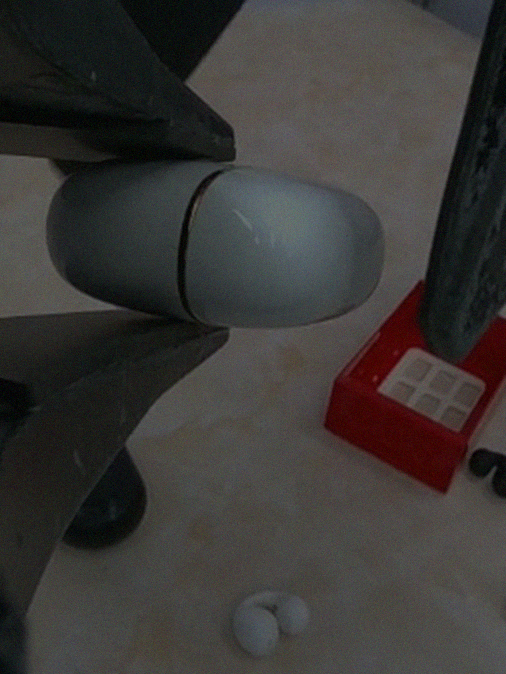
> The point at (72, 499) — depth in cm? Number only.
8.8
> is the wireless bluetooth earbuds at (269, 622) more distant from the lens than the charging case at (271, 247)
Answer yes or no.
yes
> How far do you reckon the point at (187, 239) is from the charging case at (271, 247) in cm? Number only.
1.1
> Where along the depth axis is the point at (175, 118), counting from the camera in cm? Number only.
11.2
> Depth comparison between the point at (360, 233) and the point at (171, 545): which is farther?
point at (171, 545)
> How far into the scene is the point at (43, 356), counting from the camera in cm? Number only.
8.8
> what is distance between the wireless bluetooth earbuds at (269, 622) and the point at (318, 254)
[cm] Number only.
23.8
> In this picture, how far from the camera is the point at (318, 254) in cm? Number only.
11.4
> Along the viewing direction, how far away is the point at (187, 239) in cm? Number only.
11.0
